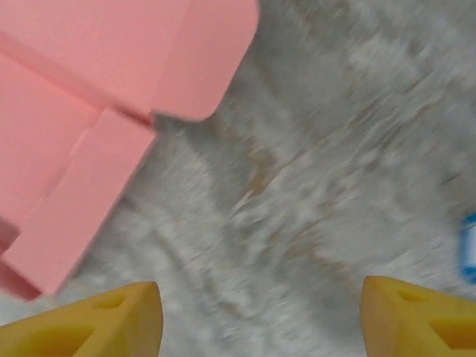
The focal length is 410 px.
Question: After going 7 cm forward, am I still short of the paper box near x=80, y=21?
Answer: yes

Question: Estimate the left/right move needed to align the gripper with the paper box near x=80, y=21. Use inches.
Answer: left by 3.6 in

